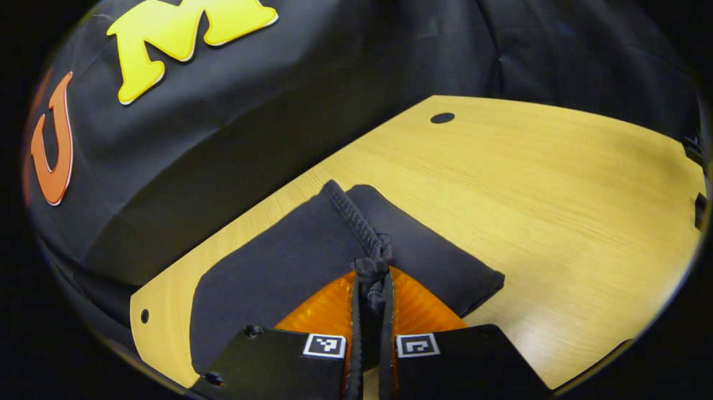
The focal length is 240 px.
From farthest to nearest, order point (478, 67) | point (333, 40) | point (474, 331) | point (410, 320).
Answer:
point (478, 67)
point (333, 40)
point (410, 320)
point (474, 331)

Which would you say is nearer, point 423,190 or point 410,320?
point 410,320

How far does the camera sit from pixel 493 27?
1.479ft

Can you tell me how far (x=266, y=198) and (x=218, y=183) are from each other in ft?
0.38

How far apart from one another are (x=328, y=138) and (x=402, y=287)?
17.74 inches

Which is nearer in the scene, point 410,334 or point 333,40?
point 410,334

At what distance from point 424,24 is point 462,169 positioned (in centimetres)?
52.8

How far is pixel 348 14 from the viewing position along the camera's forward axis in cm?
34.7

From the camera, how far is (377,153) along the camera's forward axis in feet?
1.38

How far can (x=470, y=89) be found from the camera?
1.954 ft

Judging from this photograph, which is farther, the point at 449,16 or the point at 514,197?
the point at 449,16

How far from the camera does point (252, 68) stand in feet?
1.09

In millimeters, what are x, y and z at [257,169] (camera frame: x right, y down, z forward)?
(-211, -70, 453)

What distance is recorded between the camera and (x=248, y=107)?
37.2cm

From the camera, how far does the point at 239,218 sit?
472 mm

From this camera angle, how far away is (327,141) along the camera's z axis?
0.51 m

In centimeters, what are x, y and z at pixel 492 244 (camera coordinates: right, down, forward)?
(12.5, 5.0, 18.5)

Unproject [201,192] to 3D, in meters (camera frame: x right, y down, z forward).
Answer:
(-0.324, -0.011, 0.404)

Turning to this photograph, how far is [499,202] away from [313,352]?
233 millimetres

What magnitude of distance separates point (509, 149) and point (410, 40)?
444 mm

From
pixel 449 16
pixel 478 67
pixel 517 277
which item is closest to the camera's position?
pixel 517 277

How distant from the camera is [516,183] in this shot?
8.64 inches

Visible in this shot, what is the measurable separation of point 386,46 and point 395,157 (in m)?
0.34
